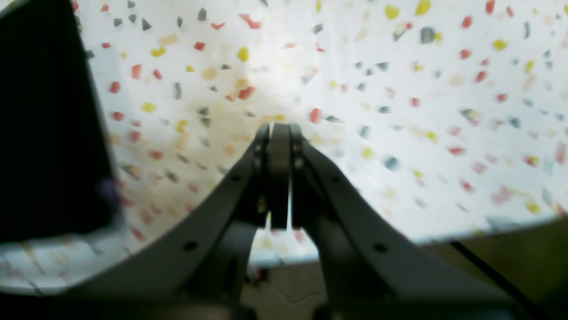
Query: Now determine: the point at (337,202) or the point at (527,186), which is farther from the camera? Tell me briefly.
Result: The point at (527,186) is more distant.
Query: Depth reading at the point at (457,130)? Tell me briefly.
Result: Estimated at 212 millimetres.
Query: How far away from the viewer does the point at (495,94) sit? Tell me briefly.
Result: Roughly 207 millimetres from the viewpoint.
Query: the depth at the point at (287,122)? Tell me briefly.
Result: It's 214 millimetres away.
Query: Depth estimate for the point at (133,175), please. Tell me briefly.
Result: 222 millimetres, roughly.
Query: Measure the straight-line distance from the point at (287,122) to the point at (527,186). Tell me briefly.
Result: Close to 225 millimetres.
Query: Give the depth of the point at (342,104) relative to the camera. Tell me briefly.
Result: The depth is 211 millimetres.
